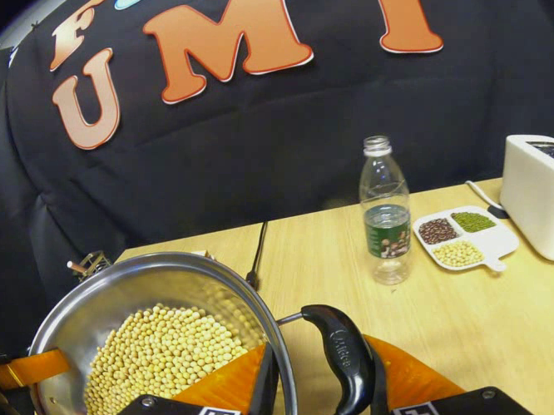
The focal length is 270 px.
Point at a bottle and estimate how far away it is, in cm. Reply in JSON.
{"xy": [383, 184], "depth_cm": 28.9}
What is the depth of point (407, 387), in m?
0.08
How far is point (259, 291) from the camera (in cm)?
42.6
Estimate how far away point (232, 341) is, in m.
0.19
